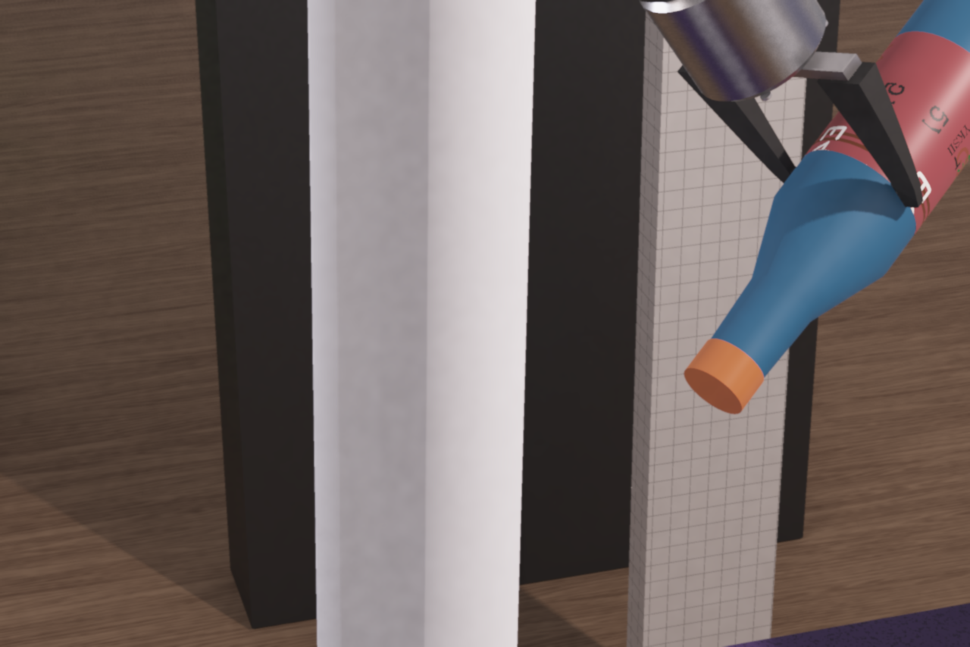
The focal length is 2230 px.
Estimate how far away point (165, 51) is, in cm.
448.3
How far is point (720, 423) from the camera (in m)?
2.166
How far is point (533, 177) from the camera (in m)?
2.471
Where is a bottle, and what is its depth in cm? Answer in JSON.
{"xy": [846, 208], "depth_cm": 96.2}
